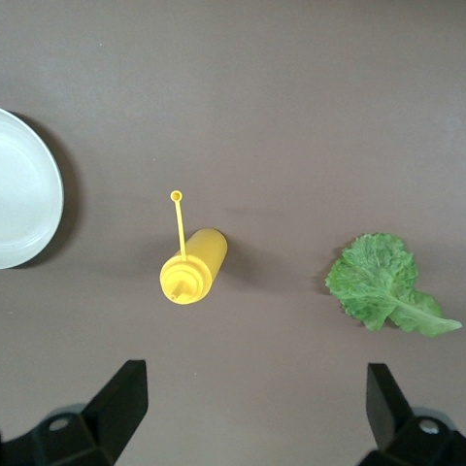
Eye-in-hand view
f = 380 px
Query: From the wrist cam's point of view, where is the yellow squeeze bottle relative to the gripper's aim, horizontally and vertically in centimetres? Return JSON. Positive means left and up.
Result: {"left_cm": 7.2, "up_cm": 0.5}
Query: What is the remaining forward travel for the fingers to reach the yellow squeeze bottle in centimetres? Return JSON.
Result: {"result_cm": 16.9}
Query: Is the gripper going to be short of the lettuce even after moving 40 centimetres in the direction it points? Return JSON.
Result: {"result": false}
